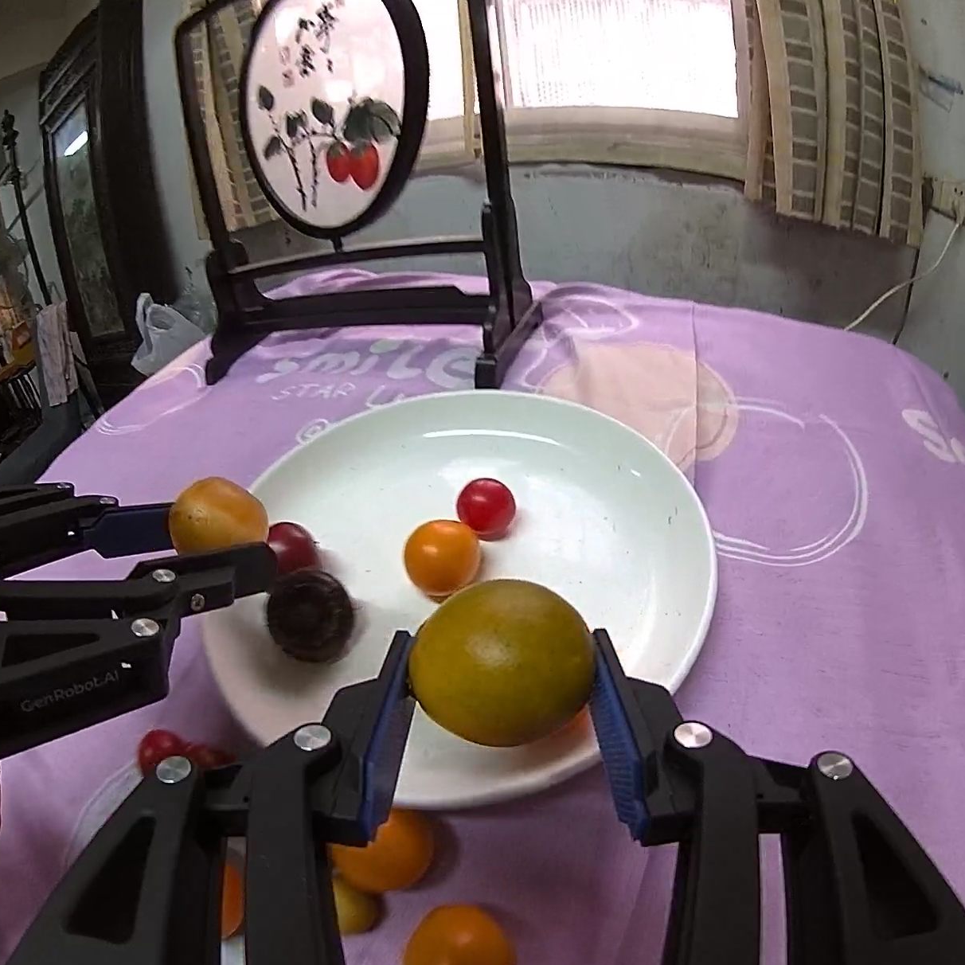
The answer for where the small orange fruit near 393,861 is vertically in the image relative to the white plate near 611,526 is down.
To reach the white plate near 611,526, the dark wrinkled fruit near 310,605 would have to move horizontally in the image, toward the right.
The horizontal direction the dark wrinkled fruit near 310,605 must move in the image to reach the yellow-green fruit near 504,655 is right.
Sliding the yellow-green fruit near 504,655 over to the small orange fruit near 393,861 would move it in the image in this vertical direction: down.
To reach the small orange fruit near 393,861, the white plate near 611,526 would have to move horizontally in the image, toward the left.
